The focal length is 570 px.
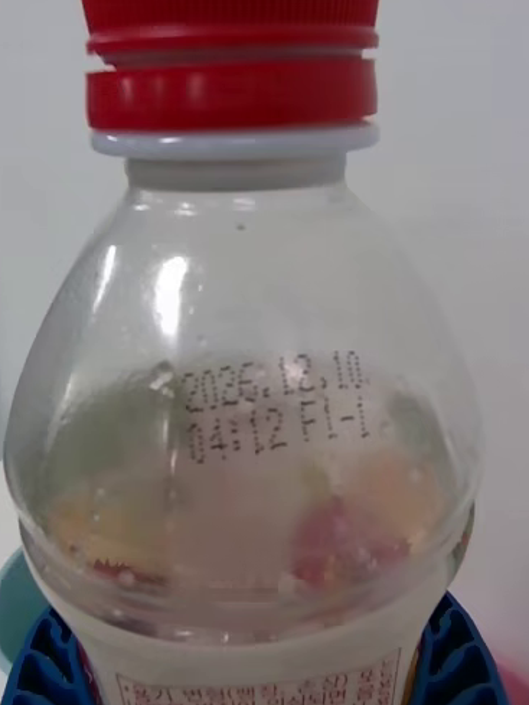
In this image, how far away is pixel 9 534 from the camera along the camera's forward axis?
70.2 centimetres

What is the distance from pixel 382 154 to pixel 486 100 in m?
0.047

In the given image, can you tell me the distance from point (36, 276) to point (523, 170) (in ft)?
1.721

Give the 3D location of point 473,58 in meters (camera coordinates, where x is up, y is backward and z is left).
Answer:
(0.101, -0.204, -0.072)

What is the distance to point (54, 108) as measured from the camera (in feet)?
1.500

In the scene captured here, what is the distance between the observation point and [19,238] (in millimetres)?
613

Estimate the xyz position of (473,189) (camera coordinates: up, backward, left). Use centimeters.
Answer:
(6.0, -21.6, -7.7)

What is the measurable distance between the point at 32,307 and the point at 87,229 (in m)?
0.216

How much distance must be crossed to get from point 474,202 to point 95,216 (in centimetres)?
32.7

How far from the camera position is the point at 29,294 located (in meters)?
0.642

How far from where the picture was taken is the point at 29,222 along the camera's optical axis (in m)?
0.577

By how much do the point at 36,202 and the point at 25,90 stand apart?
3.83 inches

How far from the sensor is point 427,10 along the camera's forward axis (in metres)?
0.211

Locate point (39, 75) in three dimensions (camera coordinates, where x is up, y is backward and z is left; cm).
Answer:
(21.9, -46.0, 17.9)

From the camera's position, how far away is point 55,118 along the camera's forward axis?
46.2 cm

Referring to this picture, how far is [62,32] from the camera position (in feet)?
1.359

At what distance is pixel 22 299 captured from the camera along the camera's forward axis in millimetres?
671
